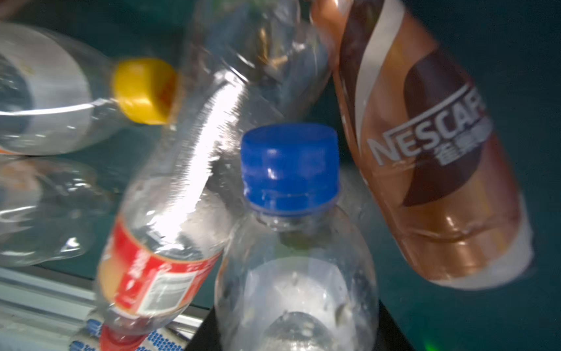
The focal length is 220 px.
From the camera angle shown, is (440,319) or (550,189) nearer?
(550,189)

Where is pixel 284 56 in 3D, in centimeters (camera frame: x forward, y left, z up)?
(8.4, -0.2, 4.4)

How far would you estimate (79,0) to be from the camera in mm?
128

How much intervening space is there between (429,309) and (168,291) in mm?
191

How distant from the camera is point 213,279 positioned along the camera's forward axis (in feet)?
0.644

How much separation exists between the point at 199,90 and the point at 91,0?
11.2cm

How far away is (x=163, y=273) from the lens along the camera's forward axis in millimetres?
112

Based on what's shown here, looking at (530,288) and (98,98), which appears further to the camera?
(530,288)

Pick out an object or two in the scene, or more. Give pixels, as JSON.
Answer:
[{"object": "clear blue-capped bottle", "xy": [296, 253]}]

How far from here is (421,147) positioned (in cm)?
8.1

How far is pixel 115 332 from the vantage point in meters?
0.135

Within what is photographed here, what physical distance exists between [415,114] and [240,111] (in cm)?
6.7

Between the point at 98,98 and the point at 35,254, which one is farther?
the point at 35,254

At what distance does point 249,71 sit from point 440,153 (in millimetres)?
77

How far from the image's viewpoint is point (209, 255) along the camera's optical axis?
119 millimetres

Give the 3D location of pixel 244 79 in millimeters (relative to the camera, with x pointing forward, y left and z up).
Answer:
(81, 13, 34)

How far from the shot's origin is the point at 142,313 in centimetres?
12.4

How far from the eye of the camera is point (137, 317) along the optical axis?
12.5 cm
